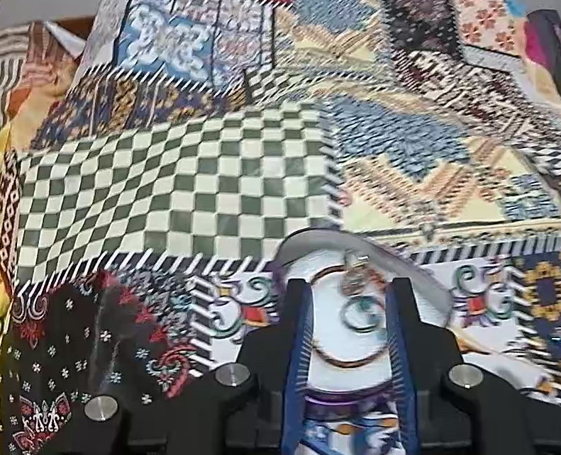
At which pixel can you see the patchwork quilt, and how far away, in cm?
(181,187), 27.7 cm

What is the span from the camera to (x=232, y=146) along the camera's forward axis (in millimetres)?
300

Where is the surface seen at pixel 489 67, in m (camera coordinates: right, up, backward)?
(0.337, 0.261, -0.620)

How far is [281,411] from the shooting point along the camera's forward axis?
0.252 ft

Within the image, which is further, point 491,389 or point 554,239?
point 554,239

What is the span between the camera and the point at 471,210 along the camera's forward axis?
27.9 centimetres

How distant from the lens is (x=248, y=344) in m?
0.096

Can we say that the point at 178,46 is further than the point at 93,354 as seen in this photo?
Yes

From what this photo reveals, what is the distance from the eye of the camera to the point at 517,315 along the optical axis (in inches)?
9.93

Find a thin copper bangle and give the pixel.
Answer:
[351,363]

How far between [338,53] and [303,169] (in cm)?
34.5

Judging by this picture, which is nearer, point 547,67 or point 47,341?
point 47,341

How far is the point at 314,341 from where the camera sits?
0.681ft

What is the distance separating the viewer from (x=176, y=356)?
0.737 ft

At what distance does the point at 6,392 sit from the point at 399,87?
0.558 m

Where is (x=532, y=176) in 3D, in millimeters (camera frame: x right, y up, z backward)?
(200, 38, -304)

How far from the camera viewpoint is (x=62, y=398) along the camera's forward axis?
23.5cm

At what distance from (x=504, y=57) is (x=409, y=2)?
194mm

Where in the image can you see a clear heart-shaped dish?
[427, 281]

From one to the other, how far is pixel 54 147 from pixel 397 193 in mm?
284
